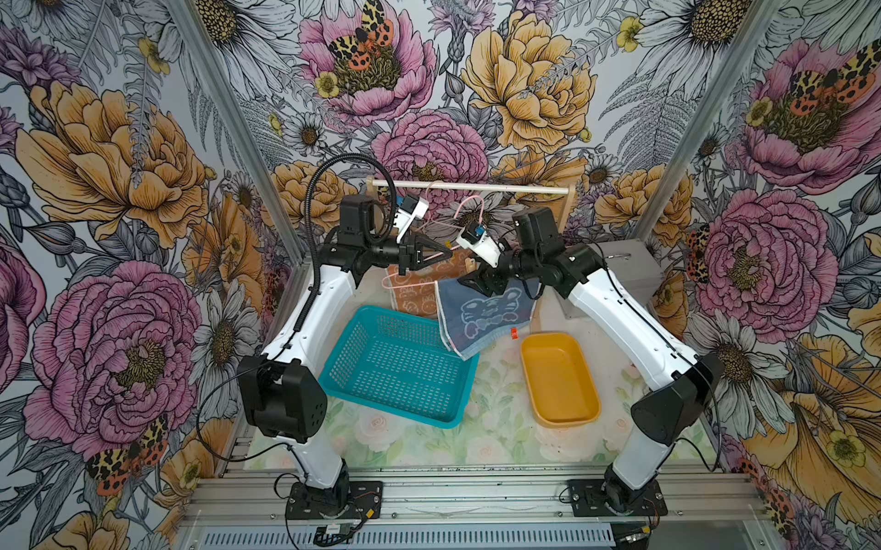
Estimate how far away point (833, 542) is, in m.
0.617
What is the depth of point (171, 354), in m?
0.708
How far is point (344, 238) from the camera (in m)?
0.634
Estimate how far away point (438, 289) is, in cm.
76.8
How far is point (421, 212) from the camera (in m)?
0.644
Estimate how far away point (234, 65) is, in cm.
81.4
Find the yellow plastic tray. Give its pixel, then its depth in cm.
(561, 383), 92.3 cm
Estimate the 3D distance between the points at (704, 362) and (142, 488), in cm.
95.4
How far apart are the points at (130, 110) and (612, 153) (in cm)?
109.4
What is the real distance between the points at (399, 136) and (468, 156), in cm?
19.9
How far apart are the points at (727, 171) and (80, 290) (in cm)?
131.0
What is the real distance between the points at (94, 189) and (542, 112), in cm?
92.7
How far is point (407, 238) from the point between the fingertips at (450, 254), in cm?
9.3
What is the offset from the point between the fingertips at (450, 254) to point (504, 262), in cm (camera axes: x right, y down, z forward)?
10.0, 2.0, -3.8
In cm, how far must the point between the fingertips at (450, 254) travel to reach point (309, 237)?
26.2
